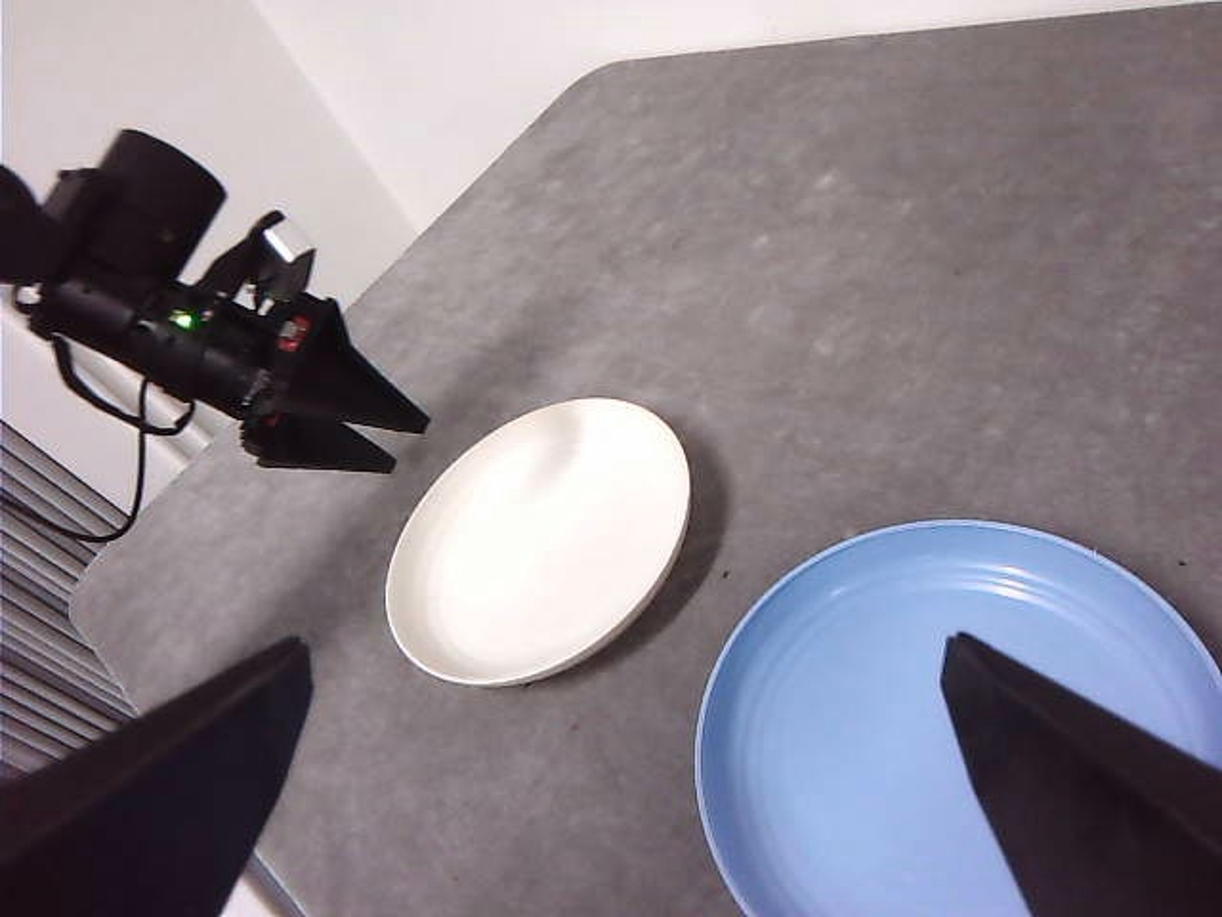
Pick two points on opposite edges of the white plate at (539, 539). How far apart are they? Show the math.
Real size ≈ 19.5 cm
Edges: (419, 666), (663, 422)
Size in pixels = √((663 - 419)² + (666 - 422)²) = 345 px
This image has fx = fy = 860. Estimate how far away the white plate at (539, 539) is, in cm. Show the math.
Depth = focal length · real size / size in pixels = 860 · 19.5 / 345 = 48.6 cm
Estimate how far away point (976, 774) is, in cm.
11.2
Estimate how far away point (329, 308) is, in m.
0.463
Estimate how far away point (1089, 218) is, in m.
0.509
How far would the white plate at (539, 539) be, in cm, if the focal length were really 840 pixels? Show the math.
Depth = focal length · real size / size in pixels = 840 · 19.5 / 345 = 47.5 cm
